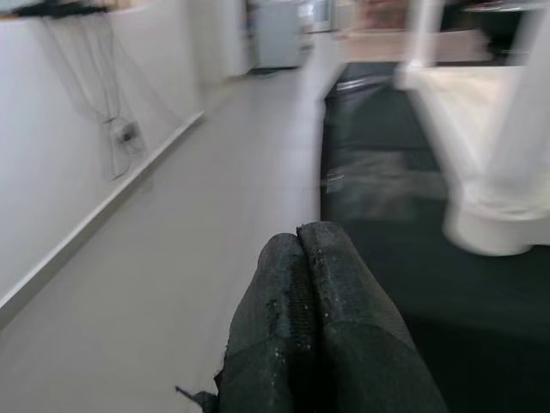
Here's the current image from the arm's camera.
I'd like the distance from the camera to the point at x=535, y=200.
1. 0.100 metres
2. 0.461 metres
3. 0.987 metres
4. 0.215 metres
4
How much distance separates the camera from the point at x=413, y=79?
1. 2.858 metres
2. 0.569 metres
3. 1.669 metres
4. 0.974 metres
2
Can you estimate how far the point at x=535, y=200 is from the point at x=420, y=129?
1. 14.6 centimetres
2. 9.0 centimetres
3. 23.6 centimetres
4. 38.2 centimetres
3
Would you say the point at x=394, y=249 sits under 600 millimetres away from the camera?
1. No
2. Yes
2
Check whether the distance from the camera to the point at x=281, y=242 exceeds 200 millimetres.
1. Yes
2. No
2
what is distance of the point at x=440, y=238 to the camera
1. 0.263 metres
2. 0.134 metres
1
